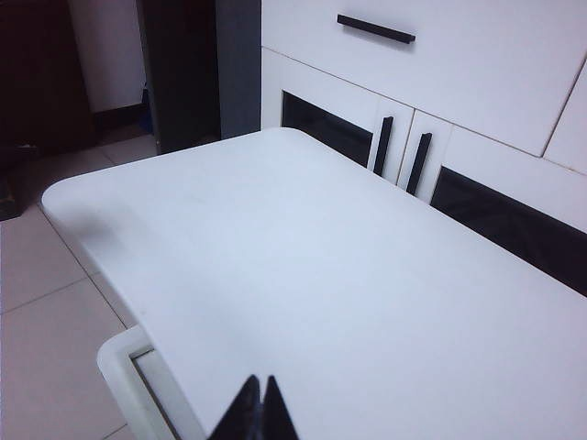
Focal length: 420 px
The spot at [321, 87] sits 807 mm from the camera.
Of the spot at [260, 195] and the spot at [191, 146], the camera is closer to the spot at [260, 195].
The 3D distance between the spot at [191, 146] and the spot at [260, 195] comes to 1878 mm.
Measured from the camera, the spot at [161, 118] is 2146 mm away.
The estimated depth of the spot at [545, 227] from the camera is 578 mm.
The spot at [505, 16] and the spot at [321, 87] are 357 mm apart.
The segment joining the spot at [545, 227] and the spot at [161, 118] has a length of 1955 mm.
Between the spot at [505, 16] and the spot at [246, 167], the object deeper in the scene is the spot at [246, 167].
